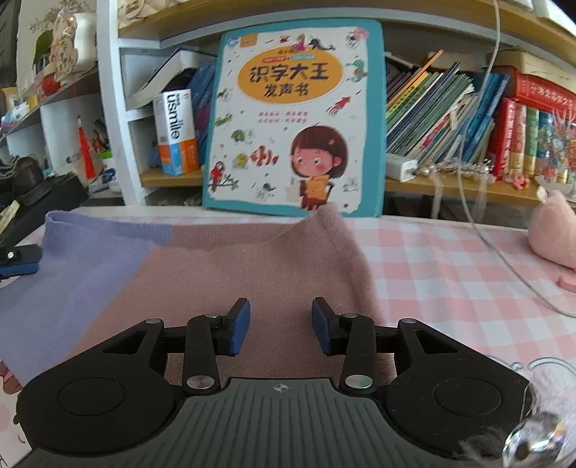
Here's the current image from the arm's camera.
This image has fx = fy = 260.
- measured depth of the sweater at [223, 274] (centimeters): 18.3
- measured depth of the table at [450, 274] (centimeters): 21.5
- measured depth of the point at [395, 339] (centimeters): 8.2
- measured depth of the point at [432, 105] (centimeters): 32.1
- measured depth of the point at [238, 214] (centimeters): 36.4
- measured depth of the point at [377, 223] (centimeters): 29.6
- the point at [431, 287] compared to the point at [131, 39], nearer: point at [431, 287]
